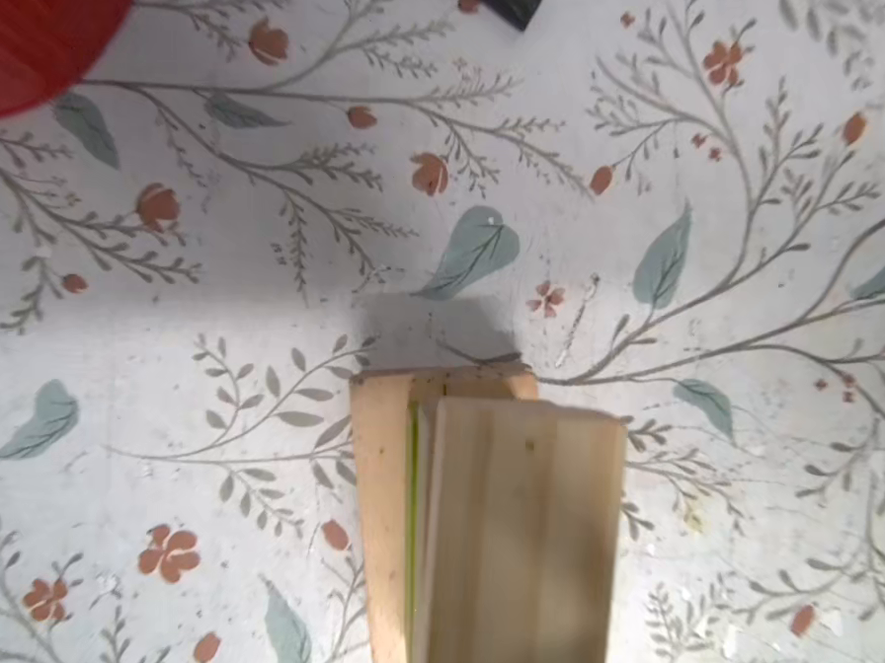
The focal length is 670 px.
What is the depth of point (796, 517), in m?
0.22
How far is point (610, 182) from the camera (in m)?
0.20
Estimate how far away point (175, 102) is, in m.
0.19
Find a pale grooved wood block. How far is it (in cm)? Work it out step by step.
Position in the image: (531, 463)
Opposite edges: (418, 600), (609, 617)
Span in the image = √((609 − 418)² + (617 − 600)²) = 192 px
True span ≈ 3.0 cm
Depth = focal length × true span ÷ span in the image = 670 × 3.0 ÷ 192 = 10.5 cm
